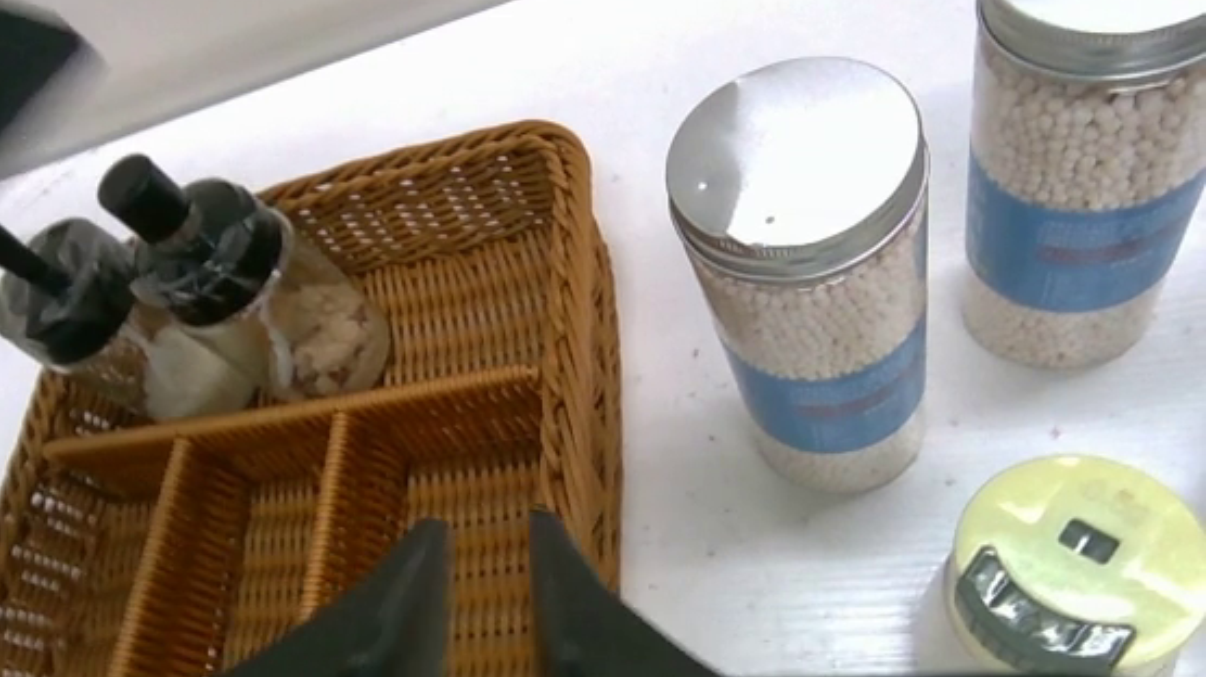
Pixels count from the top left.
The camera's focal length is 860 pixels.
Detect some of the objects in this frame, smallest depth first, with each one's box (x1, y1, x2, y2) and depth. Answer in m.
1. clear jar with silver lid: [666, 59, 928, 493], 0.191 m
2. glass bottle with black stopper: [98, 154, 390, 399], 0.326 m

